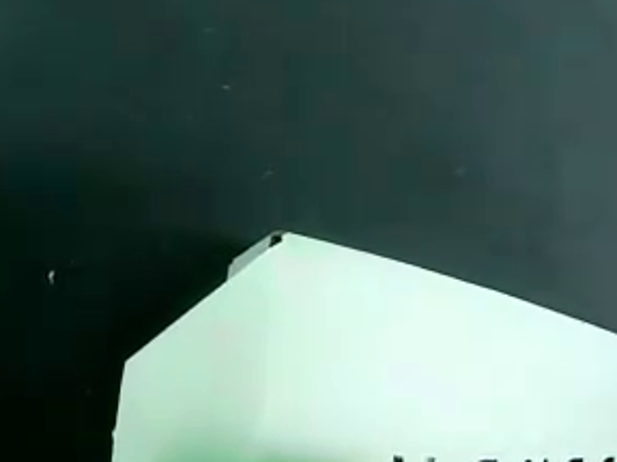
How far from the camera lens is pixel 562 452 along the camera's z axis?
12.9 centimetres

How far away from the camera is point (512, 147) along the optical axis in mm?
197

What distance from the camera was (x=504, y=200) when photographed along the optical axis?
0.620ft

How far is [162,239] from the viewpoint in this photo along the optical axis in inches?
5.29

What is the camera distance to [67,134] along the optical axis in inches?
5.06

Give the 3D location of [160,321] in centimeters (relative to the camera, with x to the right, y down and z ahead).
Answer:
(-4.5, 2.7, 13.0)

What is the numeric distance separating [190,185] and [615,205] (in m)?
0.239

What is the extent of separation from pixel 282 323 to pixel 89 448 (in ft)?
0.250

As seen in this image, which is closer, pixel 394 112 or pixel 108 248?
pixel 108 248

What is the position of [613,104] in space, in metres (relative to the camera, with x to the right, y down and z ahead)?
(0.206, -0.096, 0.249)

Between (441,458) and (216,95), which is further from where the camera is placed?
(216,95)

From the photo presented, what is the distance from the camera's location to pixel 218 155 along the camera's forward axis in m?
0.145

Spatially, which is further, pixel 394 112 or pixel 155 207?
pixel 394 112

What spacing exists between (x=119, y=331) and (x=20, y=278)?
0.036 metres

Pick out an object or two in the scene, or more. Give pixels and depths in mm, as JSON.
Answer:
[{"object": "box", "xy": [424, 437], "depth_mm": 110}]

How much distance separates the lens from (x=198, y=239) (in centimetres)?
13.9

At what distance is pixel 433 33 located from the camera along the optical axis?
7.50 inches

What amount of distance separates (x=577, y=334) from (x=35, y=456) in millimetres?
187
